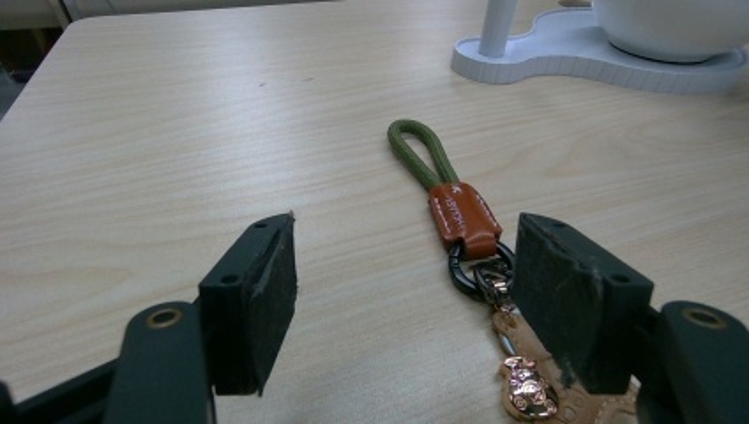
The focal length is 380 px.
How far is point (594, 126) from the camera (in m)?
0.246
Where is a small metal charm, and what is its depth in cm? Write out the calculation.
Pixel: (529, 394)
Endpoints: (503, 389), (551, 387)
Span in the image = √((551 - 503)² + (389 - 387)²) = 48 px
Actual span ≈ 1.4 cm
Distance from the camera = focal length · actual span / span in the image = 380 · 1.4 / 48 = 11.1 cm
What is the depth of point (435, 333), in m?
0.133
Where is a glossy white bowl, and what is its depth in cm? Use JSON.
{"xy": [679, 30], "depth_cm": 26.7}
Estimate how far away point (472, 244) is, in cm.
15.0
